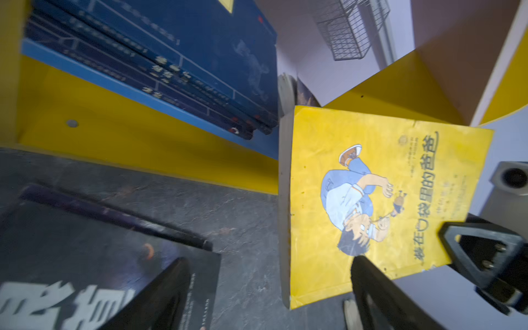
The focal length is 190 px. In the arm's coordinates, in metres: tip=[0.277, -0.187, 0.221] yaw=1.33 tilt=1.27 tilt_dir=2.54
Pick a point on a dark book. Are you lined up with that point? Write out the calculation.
Dark book: pixel (71, 257)
Going straight down, the gripper lands at: (121, 293)
Gap right in the image ≈ -0.059 m
Gap up in the image ≈ 0.021 m
Image right, in the arm's axes = (cos(yaw), sin(yaw)) = (cos(1.33), sin(1.33)) = (0.238, 0.971)
Image up, in the arm's axes = (-sin(yaw), cos(yaw)) = (-0.971, 0.238)
Move = gap right · image right + gap up · image up = -0.059 · (0.238, 0.971) + 0.021 · (-0.971, 0.238) = (-0.034, -0.052) m
New position = tip + move = (0.277, -0.187) + (-0.034, -0.052) = (0.243, -0.239) m
Distance to move = √((-0.034)² + (-0.052)²) = 0.062 m
Lined up (within 0.02 m)? 0.062 ≥ 0.02, so no
